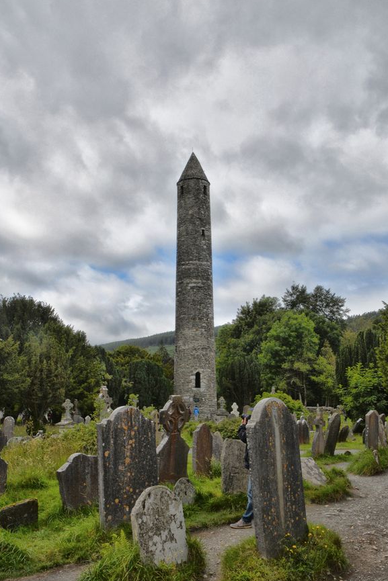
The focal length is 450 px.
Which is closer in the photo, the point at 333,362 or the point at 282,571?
the point at 282,571

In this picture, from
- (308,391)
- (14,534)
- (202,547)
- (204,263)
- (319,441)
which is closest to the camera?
(202,547)

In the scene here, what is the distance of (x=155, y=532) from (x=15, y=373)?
2272 centimetres

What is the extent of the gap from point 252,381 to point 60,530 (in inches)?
1330

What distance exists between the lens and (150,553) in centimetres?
428

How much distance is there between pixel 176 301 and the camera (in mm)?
30585

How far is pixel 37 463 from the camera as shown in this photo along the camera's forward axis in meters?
9.52

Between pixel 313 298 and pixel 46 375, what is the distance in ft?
120

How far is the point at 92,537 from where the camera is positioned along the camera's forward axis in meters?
5.51

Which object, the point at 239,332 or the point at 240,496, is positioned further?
the point at 239,332

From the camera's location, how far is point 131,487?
585 cm

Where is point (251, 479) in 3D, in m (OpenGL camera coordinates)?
(0.63, -2.08, -4.89)

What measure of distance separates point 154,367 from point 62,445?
33.5m

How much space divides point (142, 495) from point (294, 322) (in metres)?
38.6

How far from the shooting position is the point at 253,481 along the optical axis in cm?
457

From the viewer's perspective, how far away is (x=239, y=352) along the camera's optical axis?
45236mm

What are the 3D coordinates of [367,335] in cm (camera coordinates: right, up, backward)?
(1178, -308, -3066)

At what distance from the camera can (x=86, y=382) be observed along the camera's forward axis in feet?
113

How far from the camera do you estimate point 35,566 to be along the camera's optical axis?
500 cm

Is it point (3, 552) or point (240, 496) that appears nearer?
point (3, 552)

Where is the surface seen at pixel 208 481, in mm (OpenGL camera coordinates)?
(290, -3756, -8687)

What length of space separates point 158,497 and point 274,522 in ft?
3.97

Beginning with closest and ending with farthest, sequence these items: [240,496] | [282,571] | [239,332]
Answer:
[282,571] → [240,496] → [239,332]
